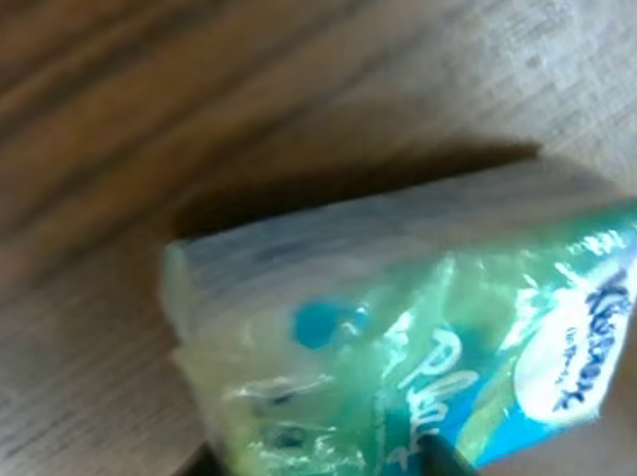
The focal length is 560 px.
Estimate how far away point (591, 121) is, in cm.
10.4
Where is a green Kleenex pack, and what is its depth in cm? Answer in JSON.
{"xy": [405, 314], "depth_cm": 7.4}
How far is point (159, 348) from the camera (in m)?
0.09
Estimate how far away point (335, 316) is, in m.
0.07
